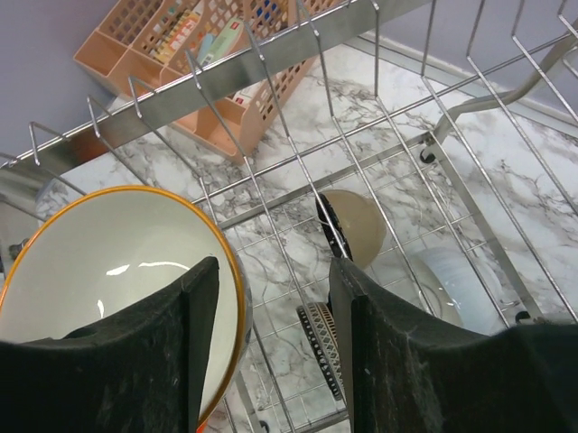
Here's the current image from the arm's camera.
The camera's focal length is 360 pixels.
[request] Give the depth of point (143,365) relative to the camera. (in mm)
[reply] Roughly 66 mm.
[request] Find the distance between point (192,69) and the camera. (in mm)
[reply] Roughly 205 mm.
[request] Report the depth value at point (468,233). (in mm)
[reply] Roughly 503 mm.
